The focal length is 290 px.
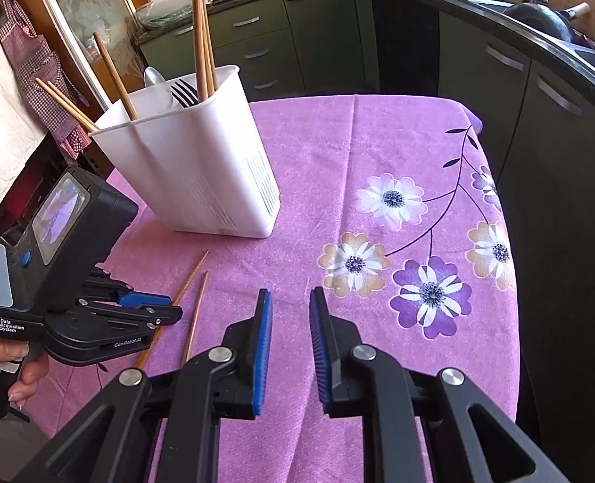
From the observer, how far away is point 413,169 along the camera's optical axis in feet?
0.984

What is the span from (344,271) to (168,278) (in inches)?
7.17

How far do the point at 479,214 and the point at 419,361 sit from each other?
15.7 cm

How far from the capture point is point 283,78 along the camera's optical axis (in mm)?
1601

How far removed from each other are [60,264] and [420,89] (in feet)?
4.061

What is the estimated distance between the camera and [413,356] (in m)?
0.198

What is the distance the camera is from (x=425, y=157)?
0.306m

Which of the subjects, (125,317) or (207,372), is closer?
(207,372)

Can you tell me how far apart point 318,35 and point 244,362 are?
5.874ft

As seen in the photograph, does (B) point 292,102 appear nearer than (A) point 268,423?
No

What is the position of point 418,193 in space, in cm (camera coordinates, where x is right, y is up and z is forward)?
(12.6, 4.9, 28.1)

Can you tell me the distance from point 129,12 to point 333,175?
73.79 inches

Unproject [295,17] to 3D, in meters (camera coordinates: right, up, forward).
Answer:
(0.004, 1.246, 1.265)

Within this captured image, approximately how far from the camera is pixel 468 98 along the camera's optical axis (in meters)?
0.677

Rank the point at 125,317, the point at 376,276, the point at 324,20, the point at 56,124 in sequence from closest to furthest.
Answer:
1. the point at 125,317
2. the point at 376,276
3. the point at 56,124
4. the point at 324,20

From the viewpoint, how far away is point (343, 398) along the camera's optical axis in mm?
65

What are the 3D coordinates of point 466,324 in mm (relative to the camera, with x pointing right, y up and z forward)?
(137, -68, 200)

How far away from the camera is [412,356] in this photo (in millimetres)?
198

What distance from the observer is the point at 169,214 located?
0.287 m

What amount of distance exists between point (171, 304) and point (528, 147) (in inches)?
29.55

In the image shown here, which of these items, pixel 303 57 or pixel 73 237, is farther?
pixel 303 57

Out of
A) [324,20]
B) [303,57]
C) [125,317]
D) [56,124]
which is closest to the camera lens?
[125,317]

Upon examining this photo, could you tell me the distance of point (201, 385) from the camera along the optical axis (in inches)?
2.51
